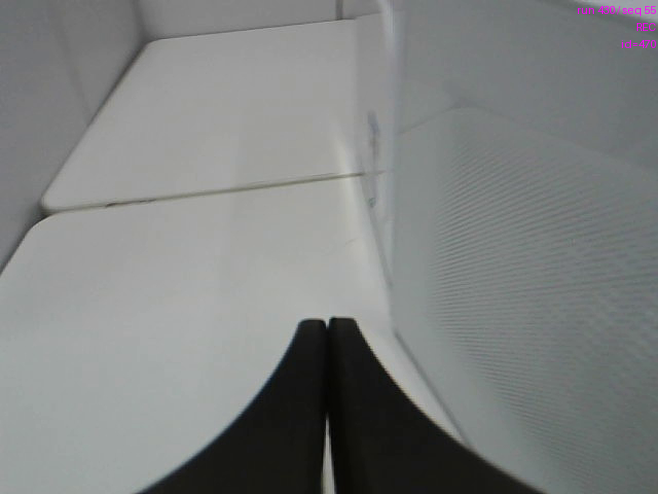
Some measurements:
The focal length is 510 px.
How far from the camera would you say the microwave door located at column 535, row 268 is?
approximately 0.196 meters
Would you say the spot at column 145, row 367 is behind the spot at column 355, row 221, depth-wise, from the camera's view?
no
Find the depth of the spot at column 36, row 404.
approximately 0.354 meters
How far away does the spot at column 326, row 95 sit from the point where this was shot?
approximately 0.721 meters
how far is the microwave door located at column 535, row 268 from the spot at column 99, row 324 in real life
approximately 0.344 meters
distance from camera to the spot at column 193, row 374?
approximately 0.361 meters
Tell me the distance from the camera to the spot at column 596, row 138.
approximately 0.151 meters
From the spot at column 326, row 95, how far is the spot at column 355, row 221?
approximately 0.299 meters
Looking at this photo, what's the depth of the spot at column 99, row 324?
approximately 0.409 meters
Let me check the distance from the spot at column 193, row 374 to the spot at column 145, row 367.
approximately 0.038 meters
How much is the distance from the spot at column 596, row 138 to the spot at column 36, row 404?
approximately 0.377 meters
